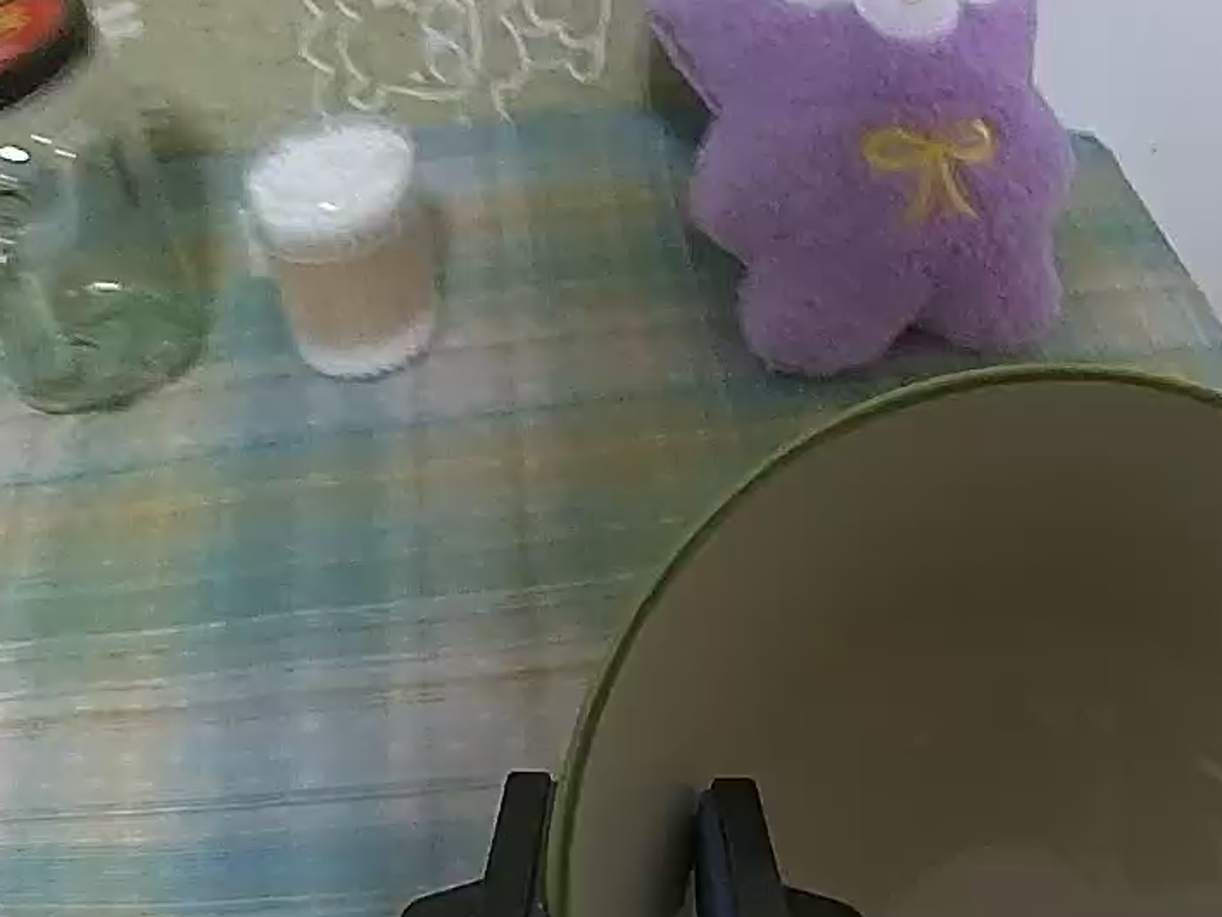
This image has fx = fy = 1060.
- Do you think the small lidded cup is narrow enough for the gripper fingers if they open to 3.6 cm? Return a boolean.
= False
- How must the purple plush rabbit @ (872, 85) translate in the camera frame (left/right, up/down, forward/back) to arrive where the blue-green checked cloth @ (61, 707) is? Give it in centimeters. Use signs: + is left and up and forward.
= (24.5, -18.9, -1.6)
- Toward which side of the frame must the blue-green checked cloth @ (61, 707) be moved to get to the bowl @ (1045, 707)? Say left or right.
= right
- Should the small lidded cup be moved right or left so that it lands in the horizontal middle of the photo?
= right
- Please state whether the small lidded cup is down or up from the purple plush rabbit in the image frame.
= down
